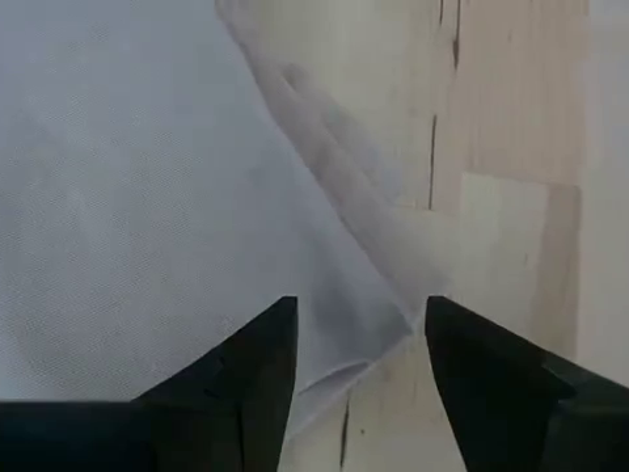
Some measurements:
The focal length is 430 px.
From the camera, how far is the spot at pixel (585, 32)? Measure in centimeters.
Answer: 15.4 cm
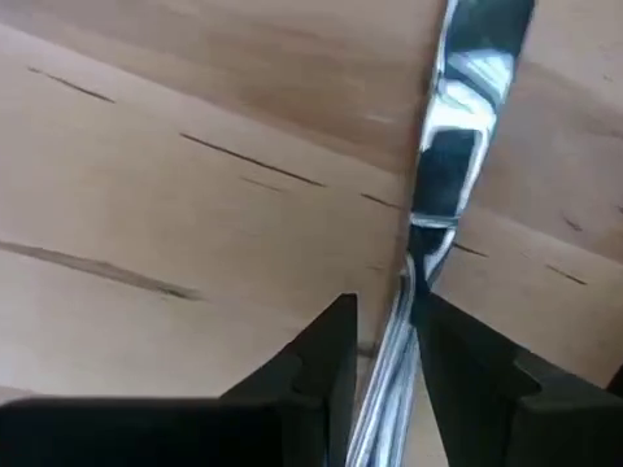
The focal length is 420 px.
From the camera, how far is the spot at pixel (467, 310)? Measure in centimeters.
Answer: 12.0 cm
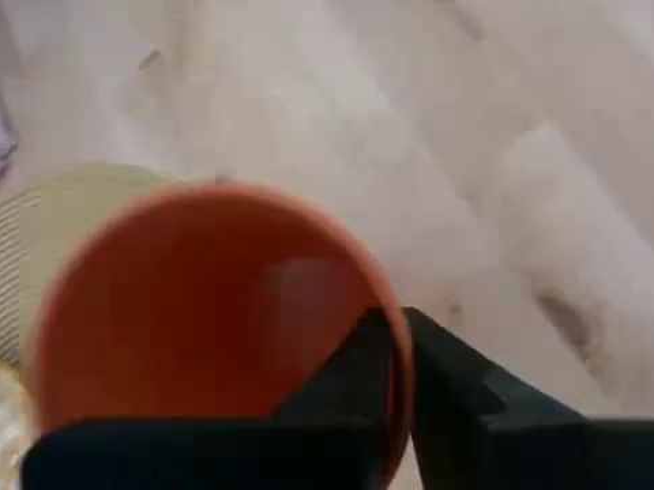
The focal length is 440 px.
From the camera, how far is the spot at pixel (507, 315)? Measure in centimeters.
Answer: 17.0 cm
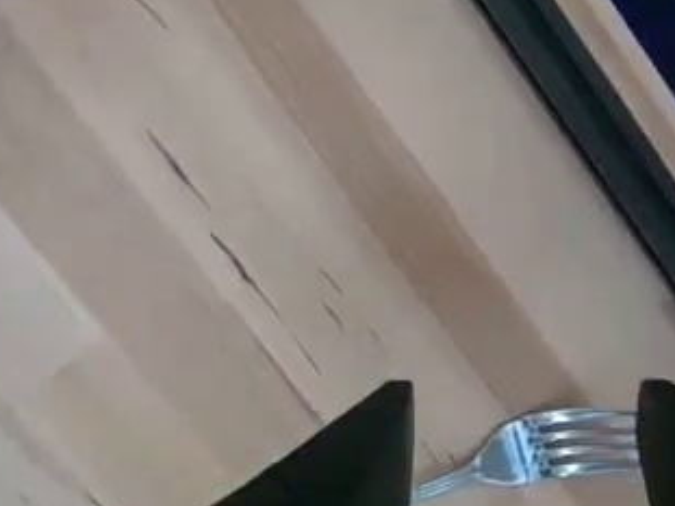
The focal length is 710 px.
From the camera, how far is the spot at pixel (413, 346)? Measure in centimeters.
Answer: 27.0 cm
